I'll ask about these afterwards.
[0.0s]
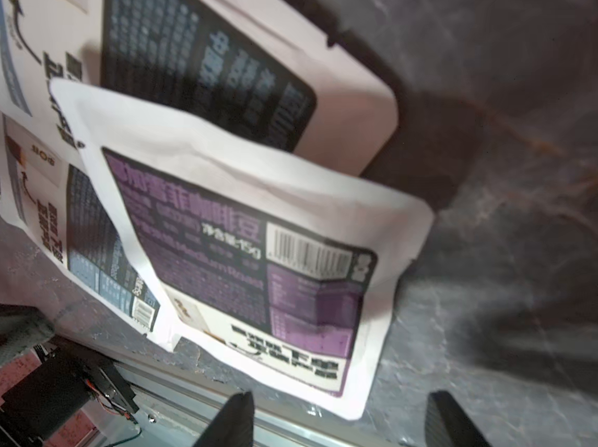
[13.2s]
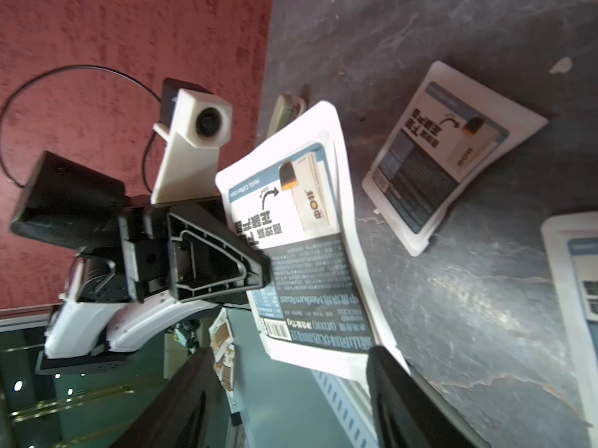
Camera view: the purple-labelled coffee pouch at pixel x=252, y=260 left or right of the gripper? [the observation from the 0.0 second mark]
Left.
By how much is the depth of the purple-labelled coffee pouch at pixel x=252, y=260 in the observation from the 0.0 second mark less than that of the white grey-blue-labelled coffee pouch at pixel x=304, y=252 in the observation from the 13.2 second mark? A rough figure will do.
3 cm.
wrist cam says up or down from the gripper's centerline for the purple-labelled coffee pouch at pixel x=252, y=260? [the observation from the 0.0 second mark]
Up.
